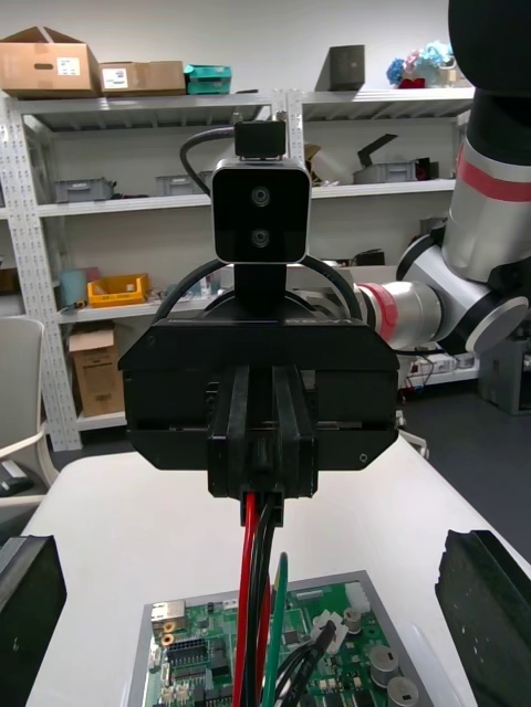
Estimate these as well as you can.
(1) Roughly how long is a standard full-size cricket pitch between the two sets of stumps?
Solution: About 20 metres (22 yards)
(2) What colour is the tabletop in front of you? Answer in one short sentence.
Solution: The tabletop is white.
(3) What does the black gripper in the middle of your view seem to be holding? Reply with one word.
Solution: Wires
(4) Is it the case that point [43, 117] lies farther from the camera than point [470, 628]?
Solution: yes
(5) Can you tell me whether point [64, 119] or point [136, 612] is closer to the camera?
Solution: point [136, 612]
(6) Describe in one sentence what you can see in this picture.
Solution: A robot arm with a black gripper and a camera is positioned over a circuit board on a table, with storage shelves holding boxes and bins in the background.
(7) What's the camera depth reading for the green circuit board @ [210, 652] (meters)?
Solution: about 0.31 m
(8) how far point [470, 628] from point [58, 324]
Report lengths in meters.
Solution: about 2.93 m
